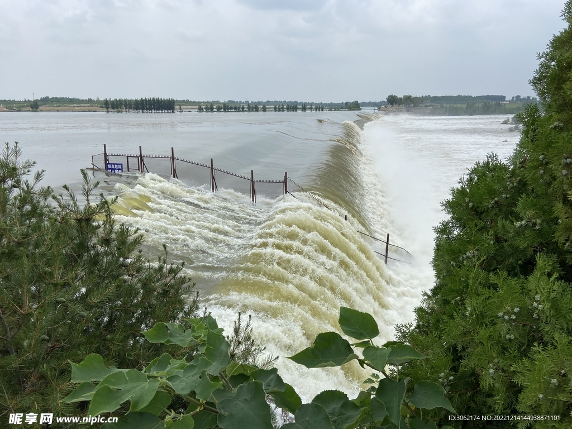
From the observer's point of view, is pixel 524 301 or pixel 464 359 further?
pixel 464 359

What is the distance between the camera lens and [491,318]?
189cm

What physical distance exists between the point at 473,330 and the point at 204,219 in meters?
10.3

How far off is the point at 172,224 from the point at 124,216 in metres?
1.30

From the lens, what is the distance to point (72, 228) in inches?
111

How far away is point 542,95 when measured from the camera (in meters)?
2.71

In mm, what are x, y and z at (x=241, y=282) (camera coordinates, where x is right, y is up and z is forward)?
(-895, -1362, 7527)

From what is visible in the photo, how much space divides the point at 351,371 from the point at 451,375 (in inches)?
169

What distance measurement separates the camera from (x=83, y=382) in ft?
2.85

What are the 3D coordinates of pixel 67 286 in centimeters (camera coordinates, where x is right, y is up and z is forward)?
(-141, -47, 244)

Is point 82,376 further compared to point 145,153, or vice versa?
point 145,153

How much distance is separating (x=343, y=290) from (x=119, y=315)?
19.7 feet

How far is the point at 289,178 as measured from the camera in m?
18.8

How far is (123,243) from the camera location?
292 cm

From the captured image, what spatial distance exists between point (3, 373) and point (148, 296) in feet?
3.55

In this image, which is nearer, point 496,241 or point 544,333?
point 544,333

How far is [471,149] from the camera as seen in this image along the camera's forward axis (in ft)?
106

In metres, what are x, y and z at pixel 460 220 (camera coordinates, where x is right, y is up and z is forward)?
(1.39, -0.05, 3.02)

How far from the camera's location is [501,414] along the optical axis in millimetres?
1843

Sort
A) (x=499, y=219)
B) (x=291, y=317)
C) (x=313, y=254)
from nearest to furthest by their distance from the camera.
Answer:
(x=499, y=219) → (x=291, y=317) → (x=313, y=254)

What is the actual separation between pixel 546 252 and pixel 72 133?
45899 mm

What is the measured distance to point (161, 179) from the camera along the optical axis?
15234 mm

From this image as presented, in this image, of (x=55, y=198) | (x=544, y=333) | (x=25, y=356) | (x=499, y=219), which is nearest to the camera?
(x=544, y=333)
